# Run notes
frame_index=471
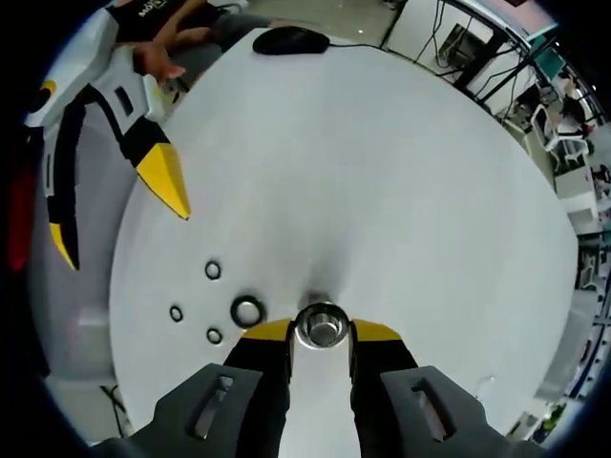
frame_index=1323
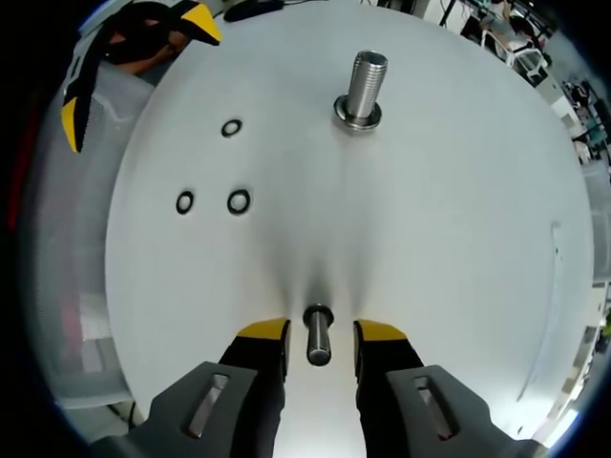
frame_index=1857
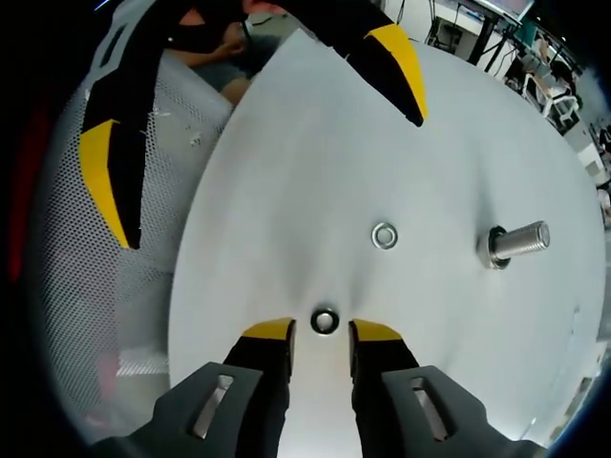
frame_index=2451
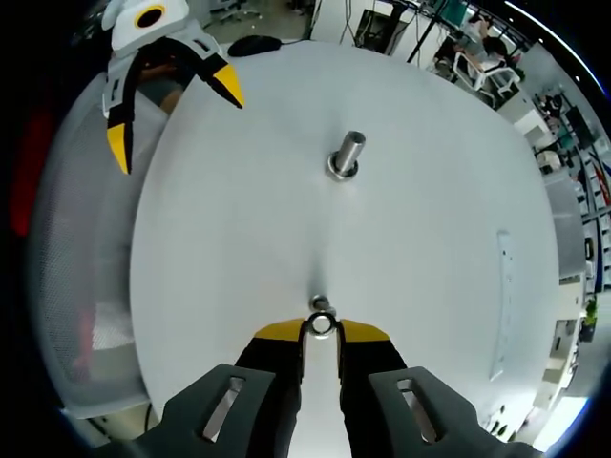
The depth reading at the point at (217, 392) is 4.4 cm.
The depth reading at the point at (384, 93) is 28.7 cm.
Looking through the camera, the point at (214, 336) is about 17.7 cm away.
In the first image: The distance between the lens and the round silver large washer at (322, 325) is 11.4 cm.
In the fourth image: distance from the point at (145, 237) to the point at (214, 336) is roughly 14.8 cm
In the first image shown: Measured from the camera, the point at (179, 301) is 16.7 cm away.
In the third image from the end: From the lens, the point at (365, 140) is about 14.2 cm away.
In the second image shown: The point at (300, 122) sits 14.5 cm from the camera.
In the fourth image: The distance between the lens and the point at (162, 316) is 17.2 cm.
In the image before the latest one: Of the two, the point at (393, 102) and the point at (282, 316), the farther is the point at (282, 316).
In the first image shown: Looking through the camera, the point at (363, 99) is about 19.7 cm away.
